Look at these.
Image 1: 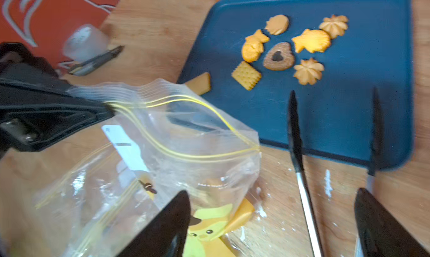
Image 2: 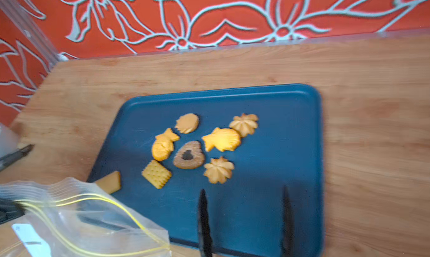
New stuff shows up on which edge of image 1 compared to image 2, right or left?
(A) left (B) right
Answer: (A)
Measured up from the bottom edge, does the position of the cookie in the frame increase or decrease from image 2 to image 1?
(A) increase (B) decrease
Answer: (A)
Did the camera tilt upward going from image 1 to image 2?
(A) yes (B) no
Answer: (A)
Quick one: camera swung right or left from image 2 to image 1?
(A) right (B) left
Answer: (B)
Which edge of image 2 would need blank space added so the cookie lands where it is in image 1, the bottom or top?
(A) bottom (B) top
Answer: (A)
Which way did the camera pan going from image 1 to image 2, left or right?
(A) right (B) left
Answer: (A)
